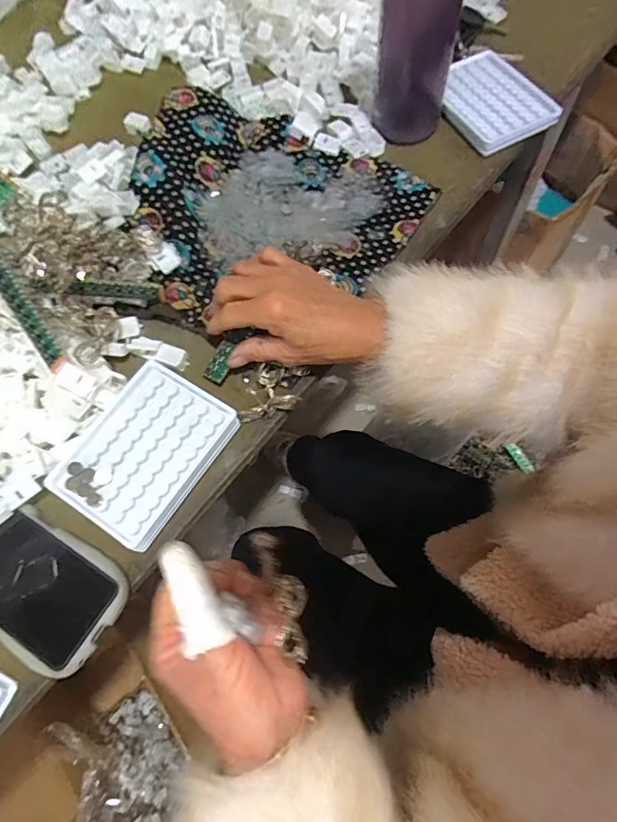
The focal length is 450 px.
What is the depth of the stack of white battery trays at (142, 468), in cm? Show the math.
Edges: (194, 384), (90, 521)
Real size ≈ 14.0 cm
Size in the image = √((194 - 90)² + (521 - 384)²) = 172 px
Distance = focal length × real size / size in the image = 450 × 14.0 / 172 = 36.6 cm
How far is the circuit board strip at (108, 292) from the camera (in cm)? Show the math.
Edges: (68, 290), (160, 296)
Real size ≈ 8.2 cm
Size in the image = √((160 - 68)² + (296 - 290)²) = 92 px
Distance = focal length × real size / size in the image = 450 × 8.2 / 92 = 40.1 cm
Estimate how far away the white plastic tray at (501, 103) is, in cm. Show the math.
Edges: (453, 63), (528, 139)
Real size ≈ 11.6 cm
Size in the image = √((528 - 453)² + (139 - 63)²) = 107 px
Distance = focal length × real size / size in the image = 450 × 11.6 / 107 = 48.8 cm
